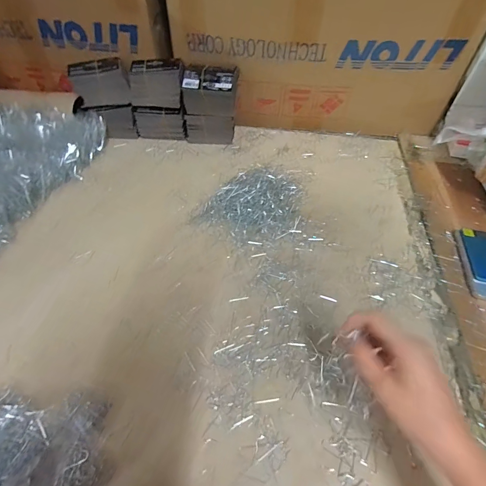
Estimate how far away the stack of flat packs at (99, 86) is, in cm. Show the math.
Edge pixels: (70, 82), (128, 82)
Physical size ~ 12.3 cm
Size in pixels = 128 - 70 = 58 px
Focal length ~ 310 px
Distance from the camera = focal length * physical size / size in pixels = 310 * 12.3 / 58 = 65.7 cm
